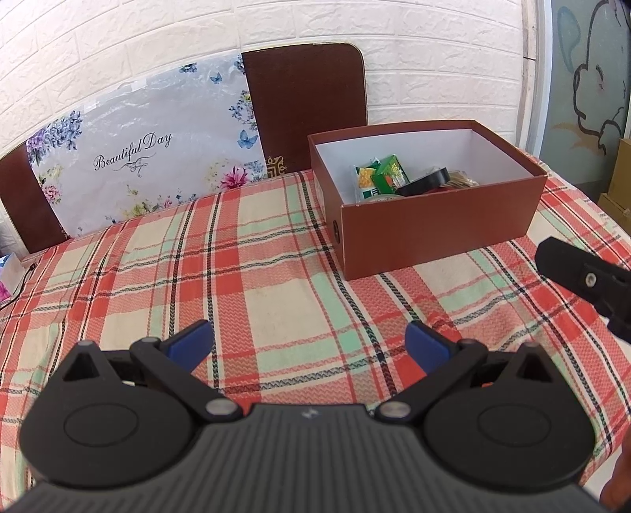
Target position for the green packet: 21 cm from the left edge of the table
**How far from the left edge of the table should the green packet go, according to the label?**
The green packet should go 21 cm from the left edge of the table.

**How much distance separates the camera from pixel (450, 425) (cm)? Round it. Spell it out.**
five centimetres

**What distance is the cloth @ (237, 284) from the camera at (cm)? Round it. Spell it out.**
thirty-two centimetres

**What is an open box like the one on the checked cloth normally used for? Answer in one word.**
Storage

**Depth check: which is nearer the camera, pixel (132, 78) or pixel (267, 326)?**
pixel (267, 326)

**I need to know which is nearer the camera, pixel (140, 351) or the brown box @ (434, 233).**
pixel (140, 351)

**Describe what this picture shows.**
A black robot gripper with blue pads is held in front of a checked cloth with an open reddish-brown box on it, near a white brick-patterned wall.

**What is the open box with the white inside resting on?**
It is resting on a checked cloth.

